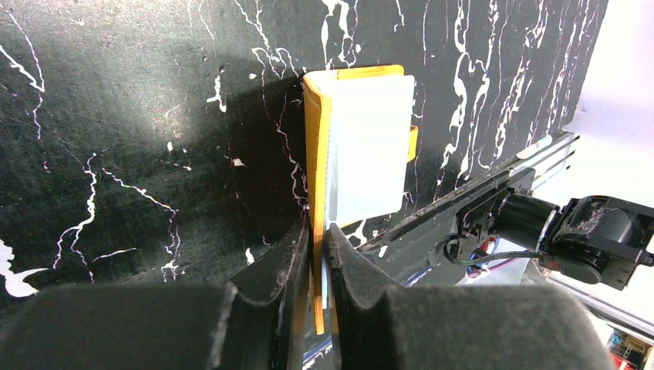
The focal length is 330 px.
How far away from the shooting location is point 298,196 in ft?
0.670

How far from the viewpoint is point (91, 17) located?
11.4cm

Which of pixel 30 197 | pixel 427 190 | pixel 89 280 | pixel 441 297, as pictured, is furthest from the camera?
pixel 427 190

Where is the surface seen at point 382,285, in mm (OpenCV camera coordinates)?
(14, 23, 78)

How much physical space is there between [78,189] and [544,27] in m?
0.443

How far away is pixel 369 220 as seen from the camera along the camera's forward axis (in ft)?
0.854

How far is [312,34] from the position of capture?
17.4 cm

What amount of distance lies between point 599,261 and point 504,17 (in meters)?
0.254

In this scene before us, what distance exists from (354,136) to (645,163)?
1.965ft

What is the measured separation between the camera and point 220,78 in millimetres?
150

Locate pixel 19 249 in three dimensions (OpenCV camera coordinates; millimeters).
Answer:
(-112, 23, 122)

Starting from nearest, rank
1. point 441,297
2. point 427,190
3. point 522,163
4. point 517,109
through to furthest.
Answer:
point 441,297
point 427,190
point 517,109
point 522,163

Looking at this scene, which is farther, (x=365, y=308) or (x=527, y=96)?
(x=527, y=96)

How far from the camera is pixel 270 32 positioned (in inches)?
6.23

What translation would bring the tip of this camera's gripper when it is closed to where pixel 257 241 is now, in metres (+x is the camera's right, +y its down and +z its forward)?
(-0.034, 0.014, 0.046)

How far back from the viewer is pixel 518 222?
394 millimetres

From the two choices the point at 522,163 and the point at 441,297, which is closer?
the point at 441,297

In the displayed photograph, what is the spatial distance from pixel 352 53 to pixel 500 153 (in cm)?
27.8

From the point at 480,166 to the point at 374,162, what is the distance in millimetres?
213

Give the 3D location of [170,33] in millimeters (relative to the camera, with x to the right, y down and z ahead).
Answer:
(-60, -61, 131)

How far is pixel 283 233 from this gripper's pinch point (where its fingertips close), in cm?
6.1

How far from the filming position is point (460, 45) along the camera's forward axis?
26.6cm

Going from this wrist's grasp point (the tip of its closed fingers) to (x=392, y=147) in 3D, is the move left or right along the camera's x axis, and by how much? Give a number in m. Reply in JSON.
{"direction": "right", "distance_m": 0.047}

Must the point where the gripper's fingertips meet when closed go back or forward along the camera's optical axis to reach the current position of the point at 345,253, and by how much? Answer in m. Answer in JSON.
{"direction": "back", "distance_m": 0.046}

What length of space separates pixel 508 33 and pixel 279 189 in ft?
0.899

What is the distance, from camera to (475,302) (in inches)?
1.29

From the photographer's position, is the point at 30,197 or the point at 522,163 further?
the point at 522,163
